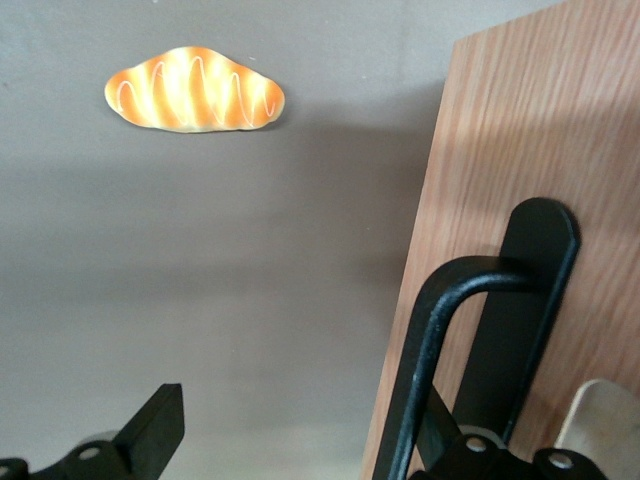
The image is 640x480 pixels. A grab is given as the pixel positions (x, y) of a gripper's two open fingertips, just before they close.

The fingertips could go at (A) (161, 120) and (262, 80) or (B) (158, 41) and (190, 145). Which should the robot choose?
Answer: B

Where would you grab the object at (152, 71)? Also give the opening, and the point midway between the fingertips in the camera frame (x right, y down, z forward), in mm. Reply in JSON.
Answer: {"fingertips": [[191, 35], [207, 144]], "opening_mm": 84, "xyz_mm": [-101, -126, 316]}

